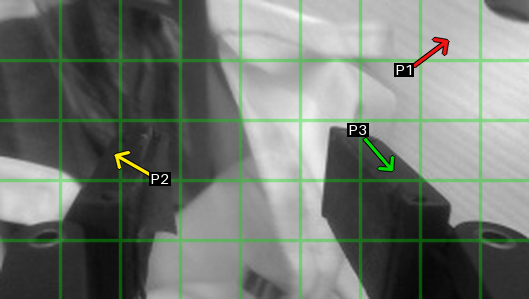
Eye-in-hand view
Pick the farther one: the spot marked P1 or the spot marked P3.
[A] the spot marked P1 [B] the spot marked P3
A

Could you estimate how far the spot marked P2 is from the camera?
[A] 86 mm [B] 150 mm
A

